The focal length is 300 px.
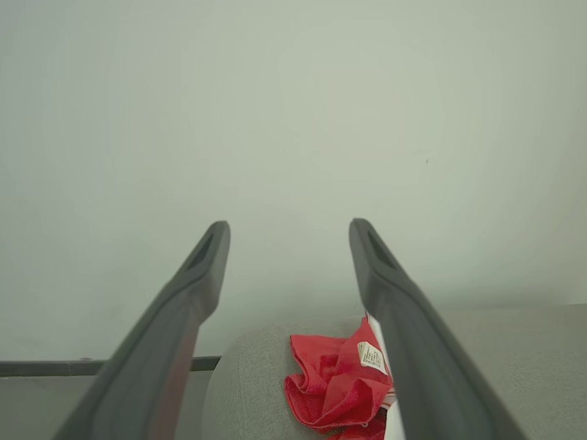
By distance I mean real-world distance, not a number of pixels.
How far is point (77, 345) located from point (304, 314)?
548mm

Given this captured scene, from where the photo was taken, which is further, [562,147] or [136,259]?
[562,147]

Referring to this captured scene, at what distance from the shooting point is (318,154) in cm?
58.2

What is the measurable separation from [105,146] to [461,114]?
648mm

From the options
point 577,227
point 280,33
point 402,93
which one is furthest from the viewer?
point 577,227

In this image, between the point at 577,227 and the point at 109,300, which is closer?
the point at 109,300

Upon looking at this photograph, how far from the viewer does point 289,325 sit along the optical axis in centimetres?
50.1

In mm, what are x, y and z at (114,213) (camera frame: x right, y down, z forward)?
(-332, -13, 543)

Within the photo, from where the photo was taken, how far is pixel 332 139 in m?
0.575

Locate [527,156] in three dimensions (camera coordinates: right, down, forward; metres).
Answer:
(0.508, -0.138, 0.692)

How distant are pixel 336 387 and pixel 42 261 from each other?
0.589 metres

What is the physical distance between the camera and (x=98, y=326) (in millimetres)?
644

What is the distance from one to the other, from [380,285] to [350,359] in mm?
328

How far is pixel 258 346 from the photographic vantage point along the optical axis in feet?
1.481

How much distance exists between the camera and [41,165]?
48.4 cm

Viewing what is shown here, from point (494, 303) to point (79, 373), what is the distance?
1.151m

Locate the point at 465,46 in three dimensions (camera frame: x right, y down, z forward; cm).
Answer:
(29.4, -29.8, 55.3)

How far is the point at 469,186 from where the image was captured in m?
0.692

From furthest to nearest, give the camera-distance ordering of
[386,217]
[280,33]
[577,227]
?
[577,227] → [386,217] → [280,33]

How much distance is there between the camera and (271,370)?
40.7 centimetres

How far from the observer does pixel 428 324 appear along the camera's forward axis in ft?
0.228

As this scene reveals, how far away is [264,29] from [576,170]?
30.80 inches

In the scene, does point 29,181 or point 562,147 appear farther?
point 562,147
